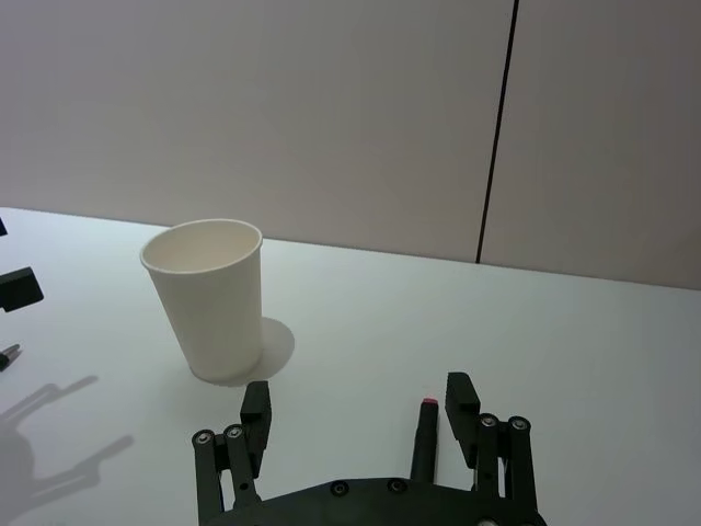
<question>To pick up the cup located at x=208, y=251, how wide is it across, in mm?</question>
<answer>71</answer>
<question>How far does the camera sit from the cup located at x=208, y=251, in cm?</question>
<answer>36.1</answer>
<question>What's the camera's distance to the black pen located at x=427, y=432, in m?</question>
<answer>0.294</answer>
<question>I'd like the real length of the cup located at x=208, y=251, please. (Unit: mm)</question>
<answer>132</answer>
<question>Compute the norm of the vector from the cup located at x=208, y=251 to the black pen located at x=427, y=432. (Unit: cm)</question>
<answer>22.3</answer>
